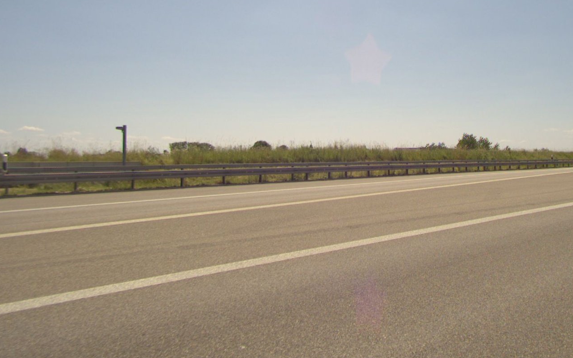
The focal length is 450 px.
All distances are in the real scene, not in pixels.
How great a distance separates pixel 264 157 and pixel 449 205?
1521 centimetres

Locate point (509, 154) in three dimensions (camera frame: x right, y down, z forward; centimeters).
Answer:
(2327, -238, 4439)

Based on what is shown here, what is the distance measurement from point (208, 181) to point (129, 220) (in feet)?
36.2

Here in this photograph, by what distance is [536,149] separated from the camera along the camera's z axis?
188ft

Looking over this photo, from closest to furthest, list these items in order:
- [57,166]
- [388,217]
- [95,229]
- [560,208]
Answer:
[95,229], [388,217], [560,208], [57,166]

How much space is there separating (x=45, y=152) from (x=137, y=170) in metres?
4.33

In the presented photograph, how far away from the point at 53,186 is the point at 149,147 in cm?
512

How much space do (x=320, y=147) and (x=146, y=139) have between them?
11293mm

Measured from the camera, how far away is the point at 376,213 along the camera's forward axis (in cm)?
968

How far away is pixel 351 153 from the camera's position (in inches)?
1168

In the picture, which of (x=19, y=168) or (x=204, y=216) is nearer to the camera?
(x=204, y=216)

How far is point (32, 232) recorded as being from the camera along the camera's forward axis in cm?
795

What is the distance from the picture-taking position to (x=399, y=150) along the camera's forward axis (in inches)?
1323

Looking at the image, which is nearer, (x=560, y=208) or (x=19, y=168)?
(x=560, y=208)

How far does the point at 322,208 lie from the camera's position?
10.6 metres

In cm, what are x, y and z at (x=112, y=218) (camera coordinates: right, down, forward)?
(-343, 73, 941)

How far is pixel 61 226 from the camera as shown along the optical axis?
27.8 ft

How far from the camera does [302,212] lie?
9.90 meters

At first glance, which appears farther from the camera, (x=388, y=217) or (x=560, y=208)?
(x=560, y=208)

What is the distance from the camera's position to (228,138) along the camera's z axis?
25260 millimetres

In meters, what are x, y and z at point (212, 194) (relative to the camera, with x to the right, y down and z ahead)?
(-2.33, 0.46, 14.72)

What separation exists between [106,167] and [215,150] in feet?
23.7

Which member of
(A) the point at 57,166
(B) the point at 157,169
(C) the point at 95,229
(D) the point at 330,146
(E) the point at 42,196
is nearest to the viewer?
(C) the point at 95,229
